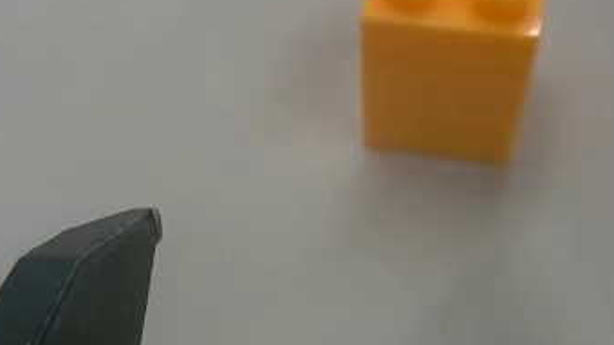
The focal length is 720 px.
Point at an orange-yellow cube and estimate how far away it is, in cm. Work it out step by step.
Pixel: (452, 29)
Endpoints: (361, 17), (539, 40)
Span in the image = sqrt((539 - 361)^2 + (40 - 17)^2) = 179 px
Real span: about 3.1 cm
Depth = focal length * real span / span in the image = 720 * 3.1 / 179 = 12.5 cm
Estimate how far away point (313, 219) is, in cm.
14.1
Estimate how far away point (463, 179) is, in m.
0.14
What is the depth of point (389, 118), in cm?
14.3
